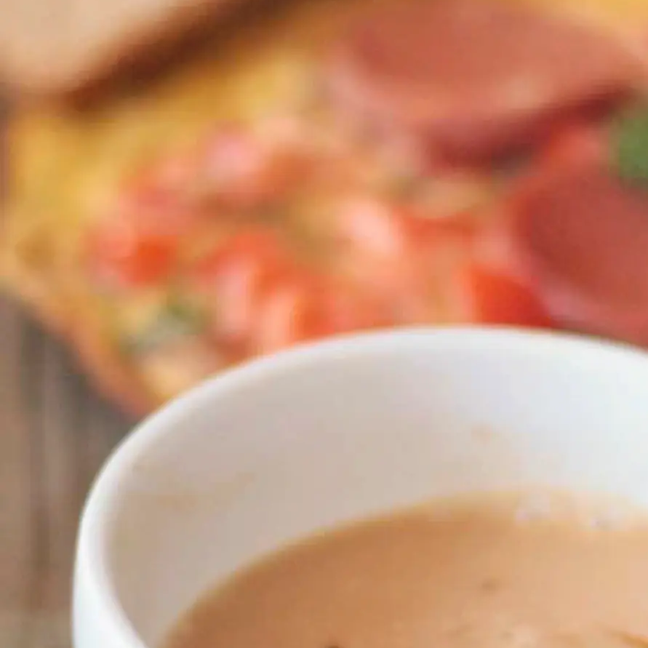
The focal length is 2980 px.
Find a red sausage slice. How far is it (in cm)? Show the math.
Location: (473, 74)
Edges: (329, 74), (637, 74)
Size in the image = 637 - 329 = 308 px
Physical size ≈ 6.4 cm
Distance from the camera = focal length * physical size / size in the image = 2980 * 6.4 / 308 = 61.9 cm
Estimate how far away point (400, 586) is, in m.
0.38
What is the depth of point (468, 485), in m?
0.40
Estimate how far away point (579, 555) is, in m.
0.38
